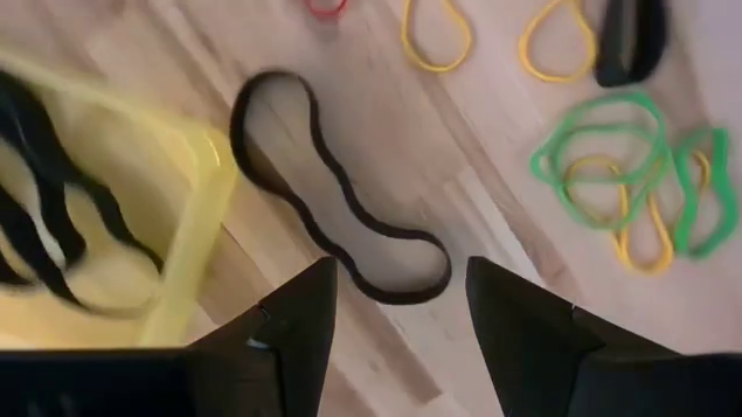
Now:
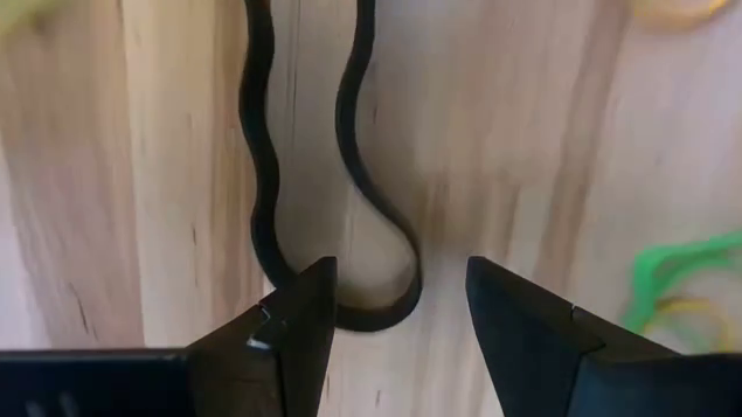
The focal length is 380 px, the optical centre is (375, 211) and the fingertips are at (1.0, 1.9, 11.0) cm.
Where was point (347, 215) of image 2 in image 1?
[389, 247]
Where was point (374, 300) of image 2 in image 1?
[422, 284]
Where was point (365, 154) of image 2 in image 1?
[374, 214]
